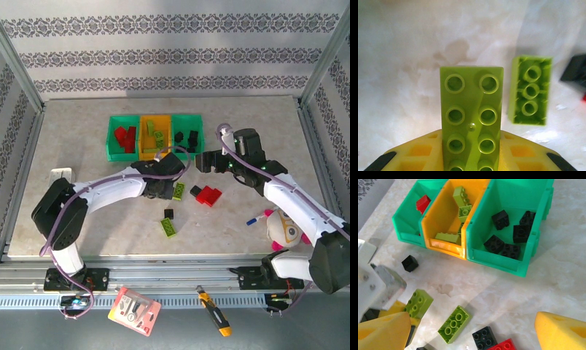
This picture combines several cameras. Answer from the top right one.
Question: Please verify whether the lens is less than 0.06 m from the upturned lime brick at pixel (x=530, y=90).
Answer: No

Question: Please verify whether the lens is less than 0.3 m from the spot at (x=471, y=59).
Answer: Yes

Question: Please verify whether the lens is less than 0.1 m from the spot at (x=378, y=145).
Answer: No

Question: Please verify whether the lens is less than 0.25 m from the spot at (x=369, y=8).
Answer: Yes

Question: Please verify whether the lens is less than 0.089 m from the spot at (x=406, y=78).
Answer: No

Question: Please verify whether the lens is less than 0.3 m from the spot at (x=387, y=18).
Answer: Yes

